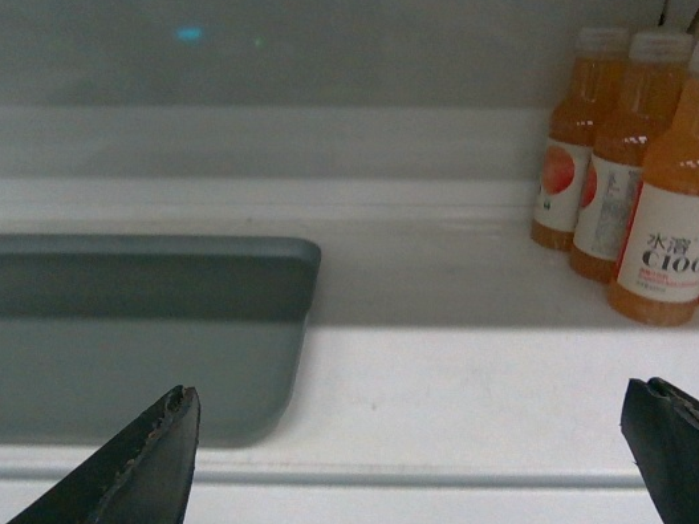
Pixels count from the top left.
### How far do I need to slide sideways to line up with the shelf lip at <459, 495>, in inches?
1.6 in right

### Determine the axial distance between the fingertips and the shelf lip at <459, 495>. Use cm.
10.7 cm

